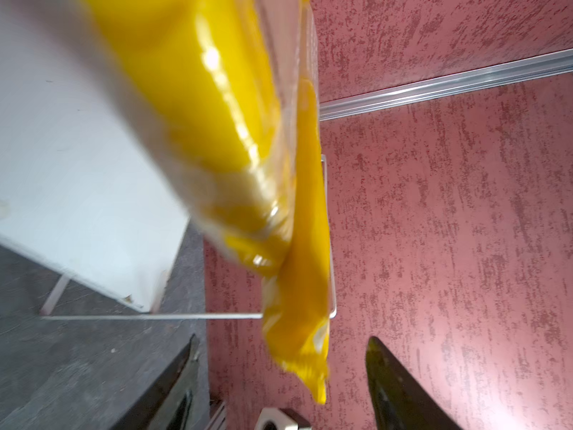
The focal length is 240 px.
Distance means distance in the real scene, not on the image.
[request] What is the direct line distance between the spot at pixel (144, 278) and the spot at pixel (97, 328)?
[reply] about 19.6 centimeters
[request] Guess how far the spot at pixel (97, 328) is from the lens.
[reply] about 36.2 centimeters
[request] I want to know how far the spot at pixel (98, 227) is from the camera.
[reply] about 21.2 centimeters
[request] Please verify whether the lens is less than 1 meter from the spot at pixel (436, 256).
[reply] yes
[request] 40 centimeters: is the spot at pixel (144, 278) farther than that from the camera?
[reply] no
